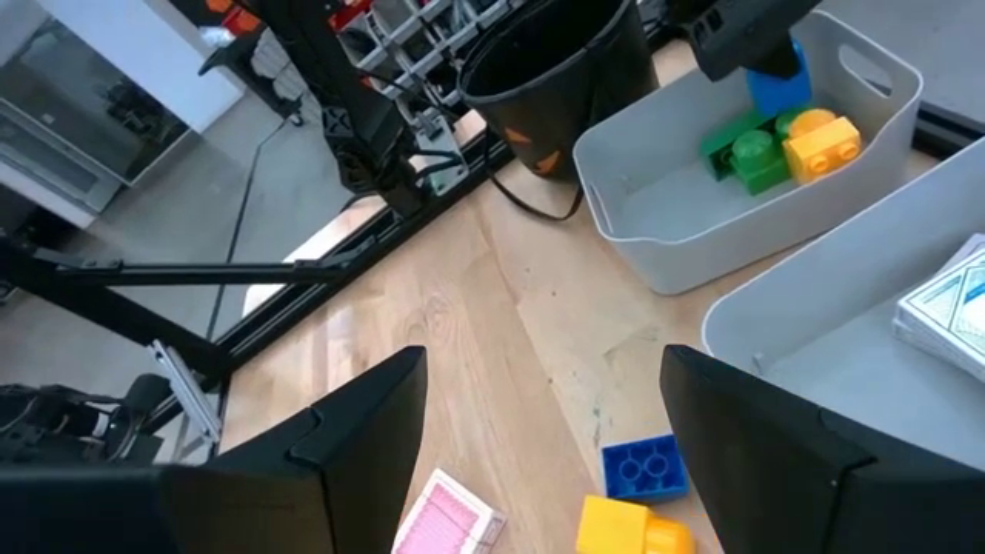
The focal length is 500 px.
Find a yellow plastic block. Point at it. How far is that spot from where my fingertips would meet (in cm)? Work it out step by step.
Where the fingertips would meet: pixel (543, 364), depth ≈ 10.9 cm
Yellow plastic block: pixel (621, 530), depth ≈ 27.0 cm
Ahead = object depth - fingertip depth = 27.0 - 10.9 = 16.1 cm
Right of the fingertips ≈ 5.8 cm
Down from the fingertips ≈ 11.8 cm
Straight-line distance = √(ahead² + right² + down²) = √(16.1² + 5.8² + 11.8²) = 20.8 cm
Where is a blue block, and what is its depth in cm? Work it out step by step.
Pixel: (644, 471)
Opposite edges: (638, 442), (649, 502)
Apparent span = √((649 - 638)² + (502 - 442)²) = 61 px
Real span ≈ 3.4 cm
Depth = focal length · real span / apparent span = 500 · 3.4 / 61 = 27.9 cm
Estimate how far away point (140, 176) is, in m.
5.040
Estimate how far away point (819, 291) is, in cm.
26.8
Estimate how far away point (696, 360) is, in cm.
9.3
